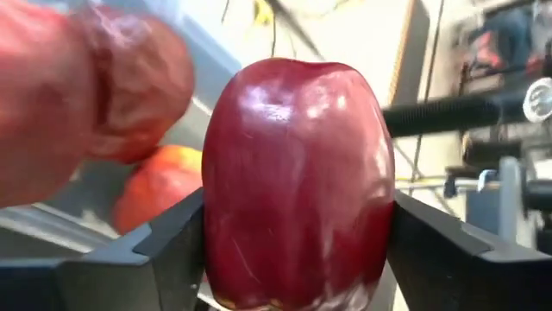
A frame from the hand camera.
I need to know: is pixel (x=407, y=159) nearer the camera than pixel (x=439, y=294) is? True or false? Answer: False
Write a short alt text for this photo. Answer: A gripper holds a shiny dark red fruit, with more red fruit off to the left.
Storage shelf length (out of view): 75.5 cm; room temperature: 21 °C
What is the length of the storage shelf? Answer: The storage shelf is 75.5 cm long.
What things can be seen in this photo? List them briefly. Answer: Red fruits, gripper fingers, a black rod, blurry background clutter
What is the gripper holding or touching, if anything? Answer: A shiny dark red fruit
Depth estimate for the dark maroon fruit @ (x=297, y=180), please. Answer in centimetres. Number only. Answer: 7.1
